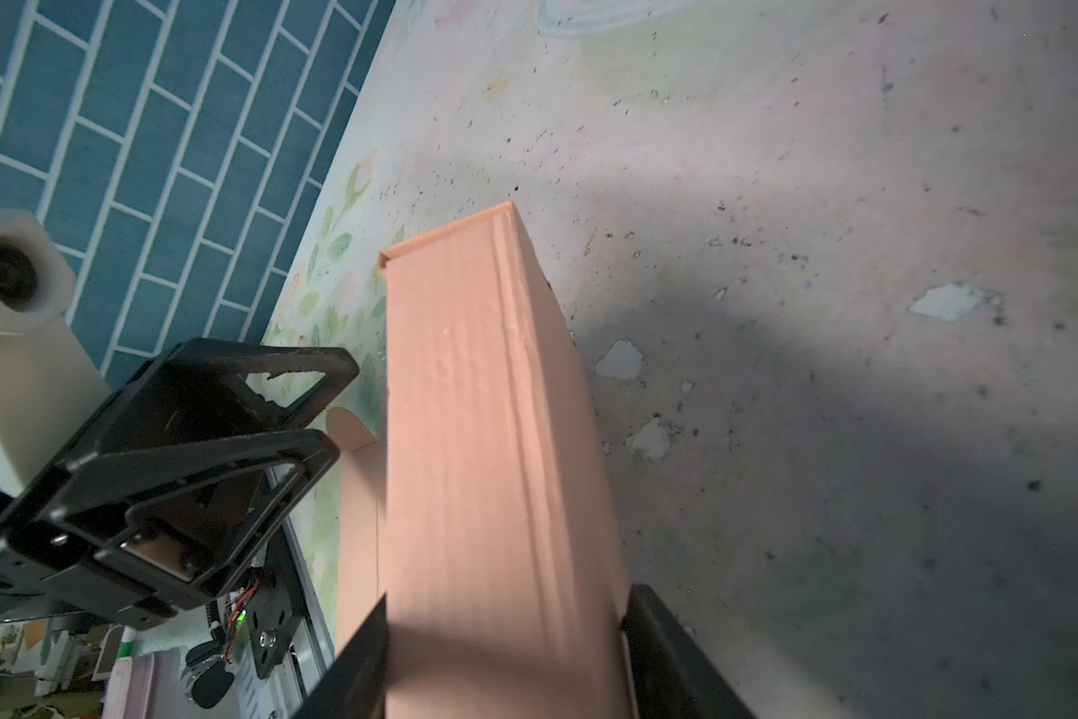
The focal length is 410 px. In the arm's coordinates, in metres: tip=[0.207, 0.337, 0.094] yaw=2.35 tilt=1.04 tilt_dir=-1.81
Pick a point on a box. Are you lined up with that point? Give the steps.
Box: at (497, 565)
Spot straight below the gripper: (508, 608)
Error right in the image ≈ 0.013 m, ignoring height (the point only appears left of the landing spot because of the viewpoint)
Error up in the image ≈ 0.009 m
Image right, in the arm's axes = (cos(yaw), sin(yaw)) = (cos(2.35), sin(2.35)) = (-0.703, 0.711)
Image up, in the arm's axes = (-sin(yaw), cos(yaw)) = (-0.711, -0.703)
Move = error right * image right + error up * image up = 0.013 * (-0.703, 0.711) + 0.009 * (-0.711, -0.703) = (-0.016, 0.003) m
Target = tip + move = (0.207, 0.337) + (-0.016, 0.003) = (0.191, 0.340) m
Length of the move = sqrt((-0.016)^2 + 0.003^2) = 0.016 m
Lined up (within 0.02 m)? 0.016 < 0.02, so yes
